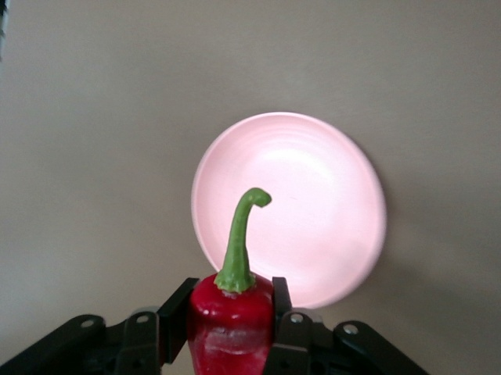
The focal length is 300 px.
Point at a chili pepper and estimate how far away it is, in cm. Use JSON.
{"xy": [230, 308], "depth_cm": 12.3}
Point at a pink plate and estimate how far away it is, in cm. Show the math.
Location: (317, 236)
Edges: (200, 162), (380, 248)
Size in pixels = √((380 − 200)² + (248 − 162)²) = 199 px
Real size ≈ 19.7 cm
Depth = focal length × real size / size in pixels = 300 × 19.7 / 199 = 29.7 cm
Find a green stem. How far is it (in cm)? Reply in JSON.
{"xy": [236, 277], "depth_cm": 12.9}
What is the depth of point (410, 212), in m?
0.274
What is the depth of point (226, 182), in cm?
33.4
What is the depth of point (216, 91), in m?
0.341
